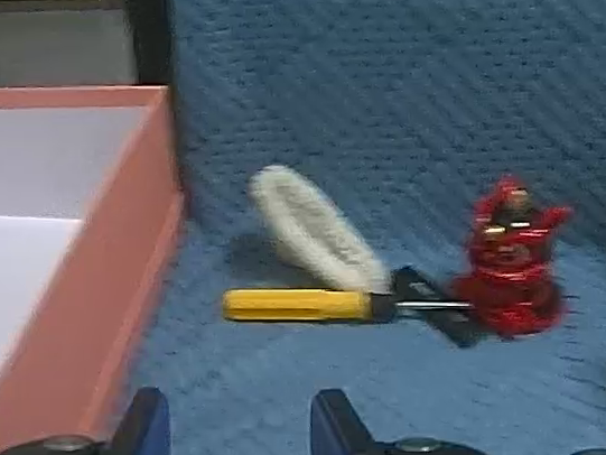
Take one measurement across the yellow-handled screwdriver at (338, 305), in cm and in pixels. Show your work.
Real span: about 16.1 cm
Opposite edges: (223, 304), (468, 307)
Span in the image = sqrt((468 - 223)^2 + (307 - 304)^2) = 245 px
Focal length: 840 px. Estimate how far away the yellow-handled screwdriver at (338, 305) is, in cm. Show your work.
Distance = focal length * real span / span in the image = 840 * 16.1 / 245 = 55.2 cm
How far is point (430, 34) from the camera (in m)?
0.527
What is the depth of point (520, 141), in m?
0.545
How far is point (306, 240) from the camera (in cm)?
55.4
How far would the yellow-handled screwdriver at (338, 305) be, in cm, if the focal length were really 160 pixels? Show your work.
Distance = focal length * real span / span in the image = 160 * 16.1 / 245 = 10.5 cm
